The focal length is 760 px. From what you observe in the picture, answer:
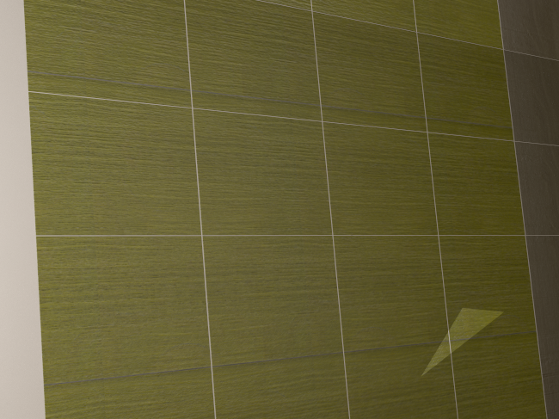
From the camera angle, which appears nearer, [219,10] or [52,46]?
[52,46]

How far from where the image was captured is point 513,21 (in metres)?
3.48

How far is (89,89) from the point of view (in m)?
2.30

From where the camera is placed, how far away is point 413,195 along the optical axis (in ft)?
9.69

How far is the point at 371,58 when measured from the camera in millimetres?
2955

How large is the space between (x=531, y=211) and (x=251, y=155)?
1421 mm

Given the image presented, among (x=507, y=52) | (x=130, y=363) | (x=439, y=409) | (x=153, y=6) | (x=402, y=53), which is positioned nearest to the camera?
(x=130, y=363)

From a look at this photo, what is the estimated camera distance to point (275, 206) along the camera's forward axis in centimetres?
259

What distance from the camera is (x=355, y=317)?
8.84 feet

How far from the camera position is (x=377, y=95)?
294cm

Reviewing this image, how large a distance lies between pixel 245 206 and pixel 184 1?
0.70 metres

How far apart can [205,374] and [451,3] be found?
1923 mm

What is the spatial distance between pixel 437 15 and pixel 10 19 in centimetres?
176

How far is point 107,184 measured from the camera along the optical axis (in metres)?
2.27

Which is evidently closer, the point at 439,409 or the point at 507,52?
the point at 439,409

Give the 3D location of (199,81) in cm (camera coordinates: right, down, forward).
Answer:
(-26, -42, 251)

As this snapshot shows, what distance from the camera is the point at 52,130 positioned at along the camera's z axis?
2.21 meters

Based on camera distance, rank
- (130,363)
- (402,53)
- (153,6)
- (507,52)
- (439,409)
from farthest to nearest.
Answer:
1. (507,52)
2. (402,53)
3. (439,409)
4. (153,6)
5. (130,363)

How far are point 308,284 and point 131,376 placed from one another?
71cm

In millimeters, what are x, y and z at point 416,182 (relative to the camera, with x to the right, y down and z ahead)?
(534, -103, 2974)

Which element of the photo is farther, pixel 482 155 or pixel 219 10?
pixel 482 155

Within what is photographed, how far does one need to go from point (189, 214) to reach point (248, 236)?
0.73 ft

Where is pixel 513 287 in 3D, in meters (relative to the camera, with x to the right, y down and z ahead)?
(0.98, 0.33, 3.18)
